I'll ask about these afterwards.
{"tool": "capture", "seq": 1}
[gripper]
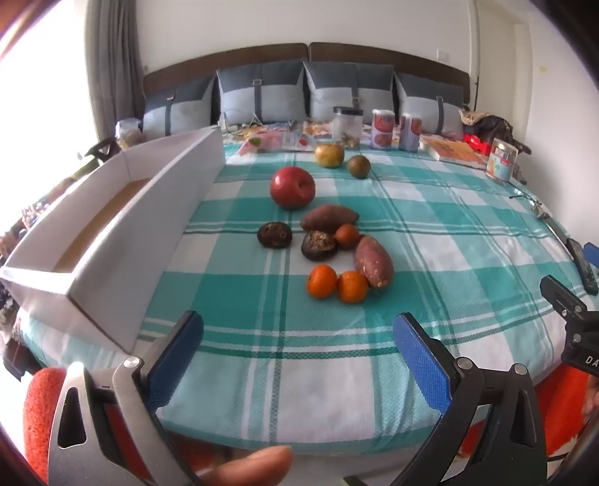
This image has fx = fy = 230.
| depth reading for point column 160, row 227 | 0.256 metres. |
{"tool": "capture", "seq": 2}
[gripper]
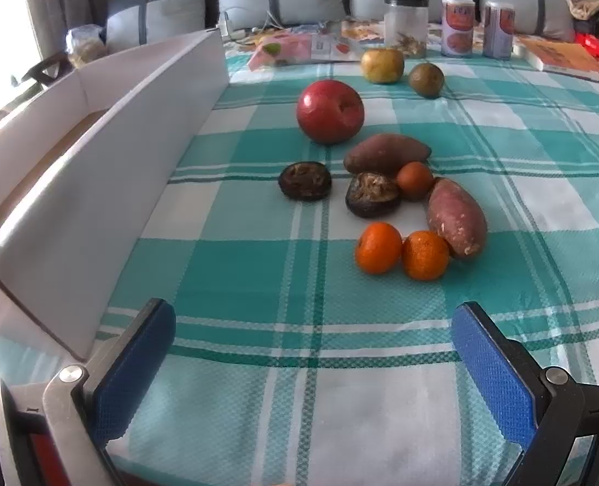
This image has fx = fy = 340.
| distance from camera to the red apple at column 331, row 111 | 0.302 metres. |
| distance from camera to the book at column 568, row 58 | 0.465 metres. |
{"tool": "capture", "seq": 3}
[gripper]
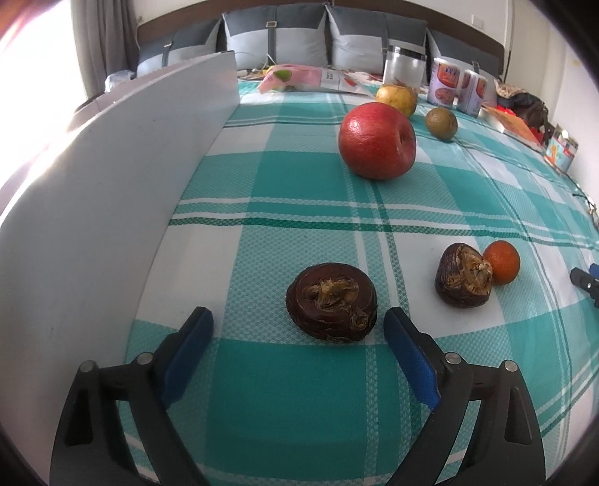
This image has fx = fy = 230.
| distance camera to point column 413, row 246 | 0.142 metres. |
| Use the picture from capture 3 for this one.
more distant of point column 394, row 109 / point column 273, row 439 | Point column 394, row 109. |
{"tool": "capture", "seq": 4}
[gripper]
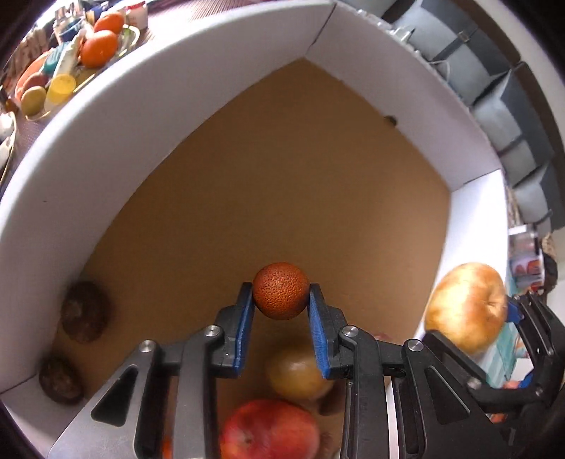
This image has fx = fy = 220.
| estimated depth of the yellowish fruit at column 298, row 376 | 0.107 metres. |
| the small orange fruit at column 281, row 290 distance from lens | 0.108 metres. |
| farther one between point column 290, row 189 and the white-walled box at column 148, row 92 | Point column 290, row 189. |
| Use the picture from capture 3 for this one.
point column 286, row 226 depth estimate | 0.153 metres. |
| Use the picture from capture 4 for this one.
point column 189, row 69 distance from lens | 0.089 metres. |
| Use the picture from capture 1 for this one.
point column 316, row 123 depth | 1.206 metres. |
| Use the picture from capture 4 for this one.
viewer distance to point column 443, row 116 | 0.173 metres. |
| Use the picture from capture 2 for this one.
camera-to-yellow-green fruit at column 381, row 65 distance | 0.417 metres. |
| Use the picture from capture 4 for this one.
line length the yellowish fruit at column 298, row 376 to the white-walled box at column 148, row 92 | 0.174 metres. |
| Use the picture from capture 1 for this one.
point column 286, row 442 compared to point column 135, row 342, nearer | Point column 286, row 442. |
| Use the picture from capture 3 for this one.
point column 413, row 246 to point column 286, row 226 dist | 0.088 metres. |
